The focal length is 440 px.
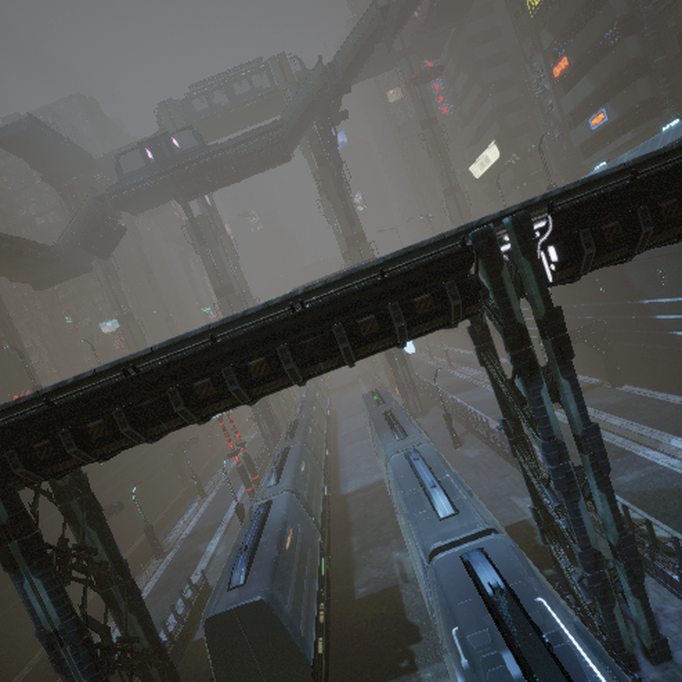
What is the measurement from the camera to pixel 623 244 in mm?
10415

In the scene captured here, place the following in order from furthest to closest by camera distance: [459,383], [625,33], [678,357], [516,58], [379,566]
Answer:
[516,58], [459,383], [625,33], [678,357], [379,566]

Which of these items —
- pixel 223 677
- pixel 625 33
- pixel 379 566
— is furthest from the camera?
pixel 625 33

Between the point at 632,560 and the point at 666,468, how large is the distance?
11.0m

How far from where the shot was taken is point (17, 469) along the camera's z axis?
32.5 ft

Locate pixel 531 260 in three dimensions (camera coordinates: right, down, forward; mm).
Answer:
(4420, -1809, 10458)

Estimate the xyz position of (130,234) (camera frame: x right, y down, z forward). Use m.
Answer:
(-35.68, -17.70, 76.30)

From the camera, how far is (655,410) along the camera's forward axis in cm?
2518

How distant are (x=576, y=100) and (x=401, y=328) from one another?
136 feet

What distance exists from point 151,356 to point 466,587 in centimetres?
997

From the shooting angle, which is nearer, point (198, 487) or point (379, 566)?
point (379, 566)

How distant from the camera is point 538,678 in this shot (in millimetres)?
6275

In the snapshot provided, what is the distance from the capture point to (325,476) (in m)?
30.2

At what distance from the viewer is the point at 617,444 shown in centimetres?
2285

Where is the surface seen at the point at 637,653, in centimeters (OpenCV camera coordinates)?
(801, 849, 1145)

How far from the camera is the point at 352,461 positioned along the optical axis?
1547 inches

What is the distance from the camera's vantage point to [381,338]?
10.6 metres

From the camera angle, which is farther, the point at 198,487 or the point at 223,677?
the point at 198,487

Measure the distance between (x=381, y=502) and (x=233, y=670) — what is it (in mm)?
17668

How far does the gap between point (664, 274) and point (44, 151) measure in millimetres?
61193

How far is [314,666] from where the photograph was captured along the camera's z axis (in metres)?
12.8

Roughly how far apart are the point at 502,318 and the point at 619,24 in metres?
36.3
